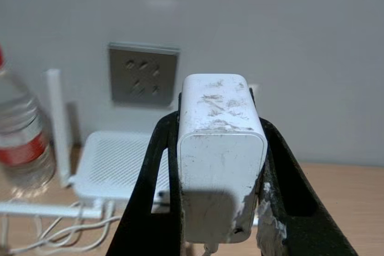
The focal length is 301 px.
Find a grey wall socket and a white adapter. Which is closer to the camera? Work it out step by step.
Grey wall socket: at (141, 74), depth ≈ 40.4 cm
White adapter: at (219, 152), depth ≈ 9.6 cm
Depths: 9.6 < 40.4
Closer to the camera: white adapter
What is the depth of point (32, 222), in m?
0.407
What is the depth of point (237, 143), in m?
0.094
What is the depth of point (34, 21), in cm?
35.8
